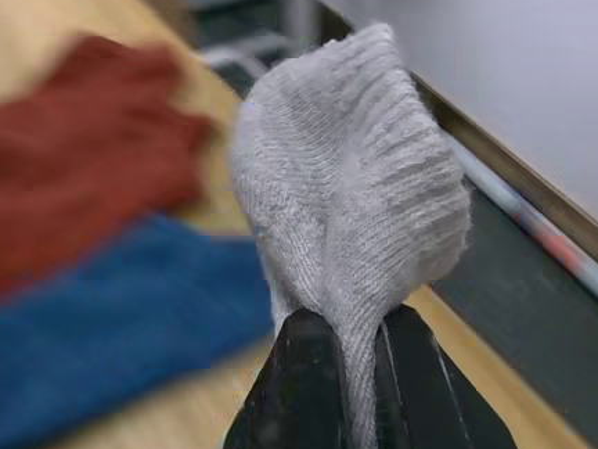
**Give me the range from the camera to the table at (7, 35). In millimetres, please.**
about 430 millimetres

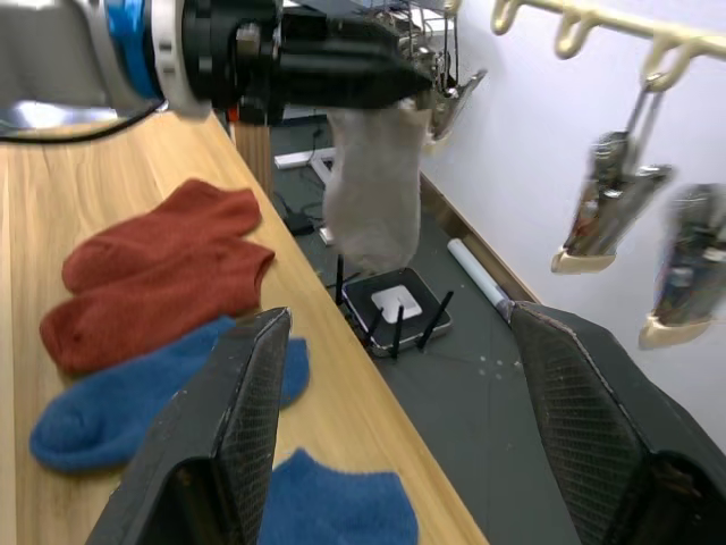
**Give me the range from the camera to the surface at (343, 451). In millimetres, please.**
about 300 millimetres

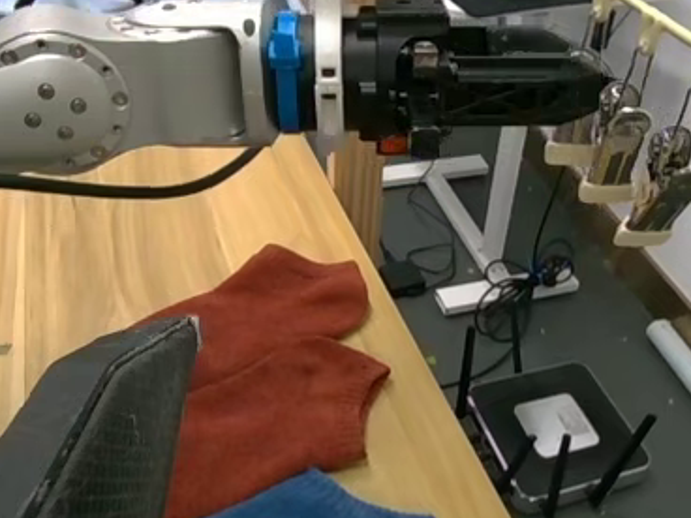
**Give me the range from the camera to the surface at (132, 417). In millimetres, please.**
about 81 millimetres

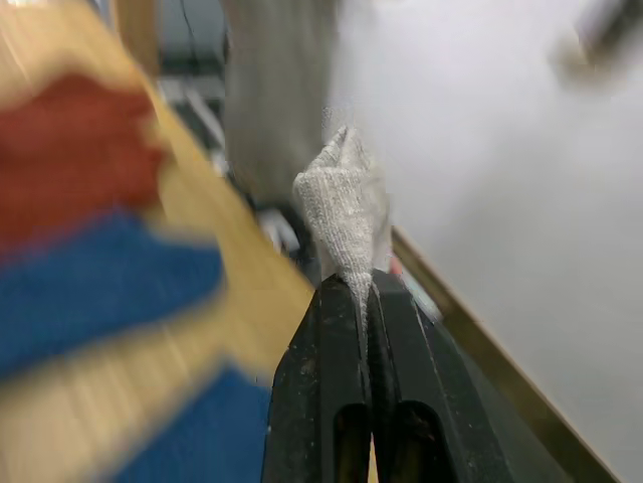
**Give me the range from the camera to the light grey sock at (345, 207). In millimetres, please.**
about 96 millimetres

